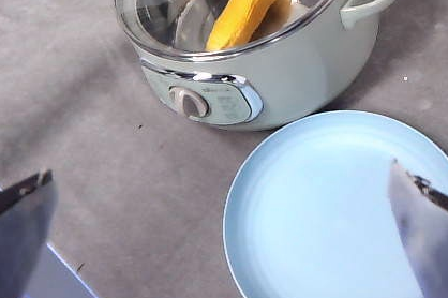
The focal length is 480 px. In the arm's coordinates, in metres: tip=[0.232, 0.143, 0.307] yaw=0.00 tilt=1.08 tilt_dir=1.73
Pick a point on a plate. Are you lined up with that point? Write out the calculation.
Plate: at (346, 231)
Going straight down, the gripper lands: below the image
Error right in the image: about 0.025 m
Error up in the image: about 0.101 m
Image right, in the arm's axes = (cos(yaw), sin(yaw)) = (cos(0.00), sin(0.00)) = (1.000, 0.000)
Image up, in the arm's axes = (-sin(yaw), cos(yaw)) = (0.000, 1.000)
Move = error right * image right + error up * image up = 0.025 * (1.000, 0.000) + 0.101 * (0.000, 1.000) = (0.025, 0.101) m
New position = tip + move = (0.232, 0.143) + (0.025, 0.101) = (0.257, 0.244) m
Length of the move = sqrt(0.025^2 + 0.101^2) = 0.104 m
Lined up (within 0.02 m)? 0.104 >= 0.02, so no
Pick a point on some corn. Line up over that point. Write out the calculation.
Corn: at (245, 6)
Going straight down, the gripper lands: below the image
Error right in the image: about -0.038 m
Error up in the image: about 0.308 m
Image right, in the arm's axes = (cos(yaw), sin(yaw)) = (cos(0.00), sin(0.00)) = (1.000, 0.000)
Image up, in the arm's axes = (-sin(yaw), cos(yaw)) = (0.000, 1.000)
Move = error right * image right + error up * image up = -0.038 * (1.000, 0.000) + 0.308 * (0.000, 1.000) = (-0.038, 0.308) m
New position = tip + move = (0.232, 0.143) + (-0.038, 0.308) = (0.194, 0.451) m
Length of the move = sqrt((-0.038)^2 + 0.308^2) = 0.310 m
Lined up before the move (within 0.02 m)? 0.310 >= 0.02, so no
